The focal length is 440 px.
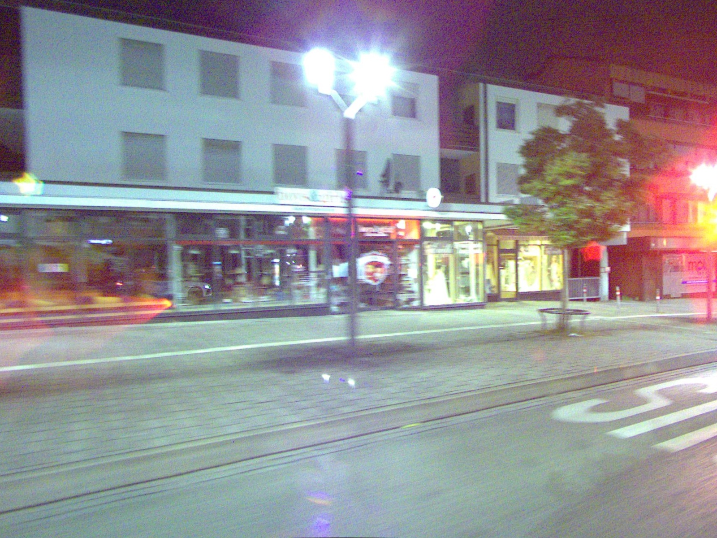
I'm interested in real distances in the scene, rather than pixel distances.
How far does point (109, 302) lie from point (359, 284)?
347 inches

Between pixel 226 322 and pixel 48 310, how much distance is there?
4303mm

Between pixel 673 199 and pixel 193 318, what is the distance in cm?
2941

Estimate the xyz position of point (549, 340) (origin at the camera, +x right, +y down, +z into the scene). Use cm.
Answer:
(397, 143, 932)

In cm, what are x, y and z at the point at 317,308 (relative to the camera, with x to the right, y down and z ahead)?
(-126, 116, 1356)

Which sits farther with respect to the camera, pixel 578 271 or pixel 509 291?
pixel 578 271

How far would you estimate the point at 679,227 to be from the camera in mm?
27460

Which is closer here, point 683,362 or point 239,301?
point 683,362

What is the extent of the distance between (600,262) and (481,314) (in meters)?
15.4

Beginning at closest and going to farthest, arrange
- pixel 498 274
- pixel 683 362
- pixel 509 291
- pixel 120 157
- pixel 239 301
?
pixel 683 362 → pixel 239 301 → pixel 120 157 → pixel 509 291 → pixel 498 274

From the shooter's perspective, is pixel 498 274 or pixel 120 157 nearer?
pixel 120 157

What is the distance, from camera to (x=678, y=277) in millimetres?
27917

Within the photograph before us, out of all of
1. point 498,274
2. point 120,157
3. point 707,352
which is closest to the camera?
point 707,352

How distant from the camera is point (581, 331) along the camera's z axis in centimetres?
1084

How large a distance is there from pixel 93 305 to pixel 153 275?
13.2ft

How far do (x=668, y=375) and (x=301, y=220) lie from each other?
39.0 feet

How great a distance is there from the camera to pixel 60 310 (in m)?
10.8

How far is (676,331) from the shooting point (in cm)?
1117

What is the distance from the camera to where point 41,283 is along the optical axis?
14.8 m

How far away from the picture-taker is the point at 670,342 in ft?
29.6

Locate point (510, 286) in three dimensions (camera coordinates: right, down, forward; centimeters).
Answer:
(758, 85, 2232)

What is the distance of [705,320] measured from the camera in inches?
554

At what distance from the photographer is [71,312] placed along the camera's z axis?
10.8m
